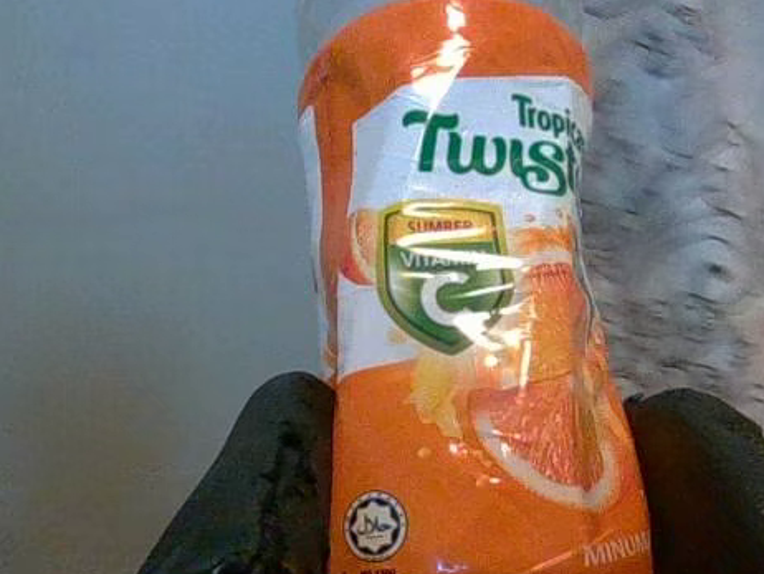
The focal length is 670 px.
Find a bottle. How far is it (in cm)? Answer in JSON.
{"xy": [470, 374], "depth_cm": 8.2}
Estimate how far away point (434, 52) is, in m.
0.092
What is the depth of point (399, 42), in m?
0.093
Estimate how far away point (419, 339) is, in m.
0.084
